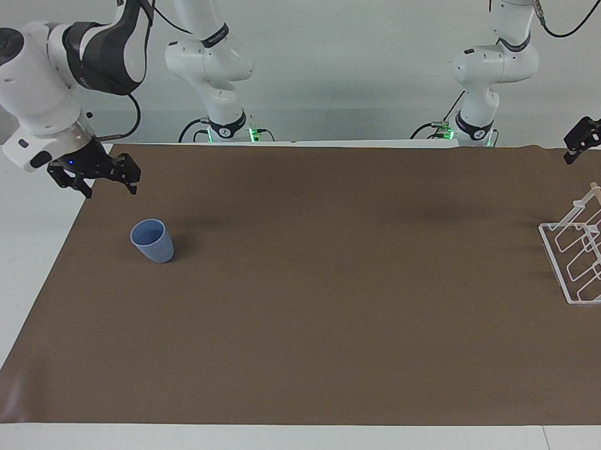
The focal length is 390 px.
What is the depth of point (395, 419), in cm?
78.8
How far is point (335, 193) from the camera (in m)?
1.135
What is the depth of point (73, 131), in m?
0.628
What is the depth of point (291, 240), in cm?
103.5
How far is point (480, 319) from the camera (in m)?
0.918
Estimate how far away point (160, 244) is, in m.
0.924
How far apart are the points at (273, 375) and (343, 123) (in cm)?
140.0
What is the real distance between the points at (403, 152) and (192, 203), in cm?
65.3
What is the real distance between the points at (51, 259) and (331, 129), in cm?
133.6
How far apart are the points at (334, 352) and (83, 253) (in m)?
0.692
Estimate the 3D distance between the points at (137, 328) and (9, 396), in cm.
25.7
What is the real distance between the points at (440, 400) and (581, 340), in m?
0.365
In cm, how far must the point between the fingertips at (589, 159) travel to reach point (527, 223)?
35.0
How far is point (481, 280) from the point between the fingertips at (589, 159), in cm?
37.3
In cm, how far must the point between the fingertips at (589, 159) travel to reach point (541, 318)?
38.6
